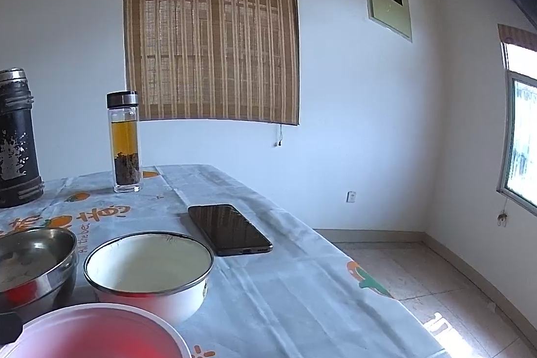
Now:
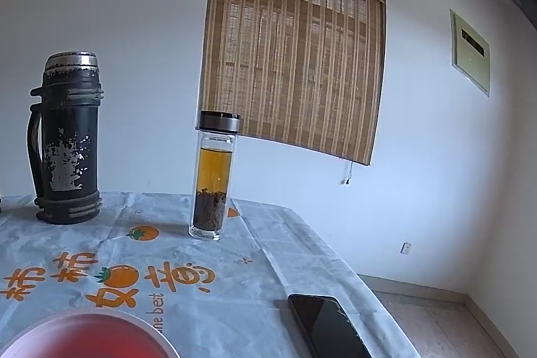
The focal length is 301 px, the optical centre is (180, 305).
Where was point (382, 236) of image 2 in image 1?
[324, 188]
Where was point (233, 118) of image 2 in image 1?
[131, 94]
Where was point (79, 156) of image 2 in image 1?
[21, 149]
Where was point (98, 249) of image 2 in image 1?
[42, 212]
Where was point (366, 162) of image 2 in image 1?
[295, 122]
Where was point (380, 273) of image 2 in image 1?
[330, 224]
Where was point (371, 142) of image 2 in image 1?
[296, 103]
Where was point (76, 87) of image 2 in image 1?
[12, 96]
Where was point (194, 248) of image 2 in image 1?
[117, 197]
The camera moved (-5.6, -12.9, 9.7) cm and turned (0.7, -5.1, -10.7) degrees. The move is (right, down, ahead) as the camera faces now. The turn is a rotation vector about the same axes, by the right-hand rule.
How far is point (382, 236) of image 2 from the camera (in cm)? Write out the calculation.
In image 1: (324, 188)
Lens distortion: too large to triangulate
Estimated depth ≈ 183.0 cm
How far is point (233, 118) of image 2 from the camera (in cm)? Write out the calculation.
In image 1: (131, 94)
Lens distortion: too large to triangulate
Estimated depth ≈ 38.9 cm
